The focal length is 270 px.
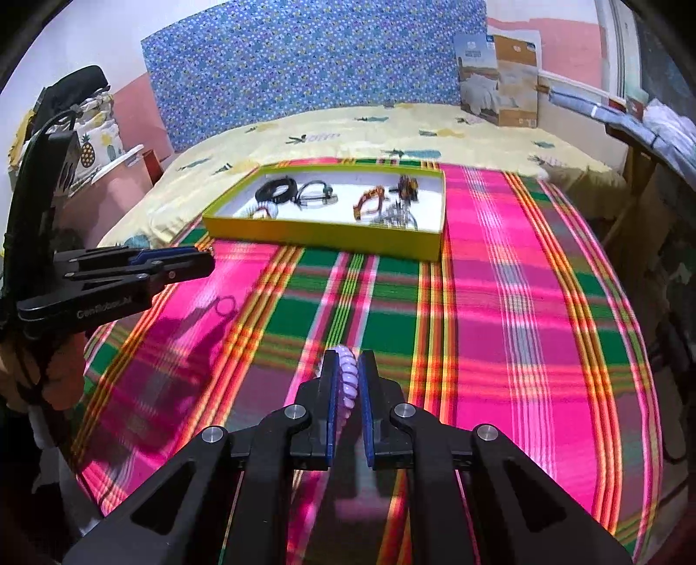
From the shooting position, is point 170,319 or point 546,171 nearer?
point 170,319

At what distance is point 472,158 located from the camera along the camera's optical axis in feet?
2.03

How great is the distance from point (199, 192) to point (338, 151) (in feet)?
1.36

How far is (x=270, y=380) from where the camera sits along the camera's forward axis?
0.563 feet

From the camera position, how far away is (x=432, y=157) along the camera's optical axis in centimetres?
63.2

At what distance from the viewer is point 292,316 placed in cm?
20.9

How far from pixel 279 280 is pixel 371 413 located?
0.18 meters

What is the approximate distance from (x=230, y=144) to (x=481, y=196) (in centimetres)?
112.8

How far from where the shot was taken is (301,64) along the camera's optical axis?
100.2cm

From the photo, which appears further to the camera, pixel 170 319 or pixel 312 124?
pixel 312 124

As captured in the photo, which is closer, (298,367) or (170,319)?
(298,367)

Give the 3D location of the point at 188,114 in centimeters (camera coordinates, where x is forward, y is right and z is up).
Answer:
(105.3, -87.8, 98.8)

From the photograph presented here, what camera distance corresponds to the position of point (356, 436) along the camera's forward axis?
0.462 feet

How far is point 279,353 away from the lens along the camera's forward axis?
0.19m

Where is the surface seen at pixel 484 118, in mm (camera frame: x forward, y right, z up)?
(1082, 747, 935)

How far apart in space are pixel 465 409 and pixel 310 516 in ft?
0.36

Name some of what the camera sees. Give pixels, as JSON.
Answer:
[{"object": "lilac coil bracelet", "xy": [348, 377]}]

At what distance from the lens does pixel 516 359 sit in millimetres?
159
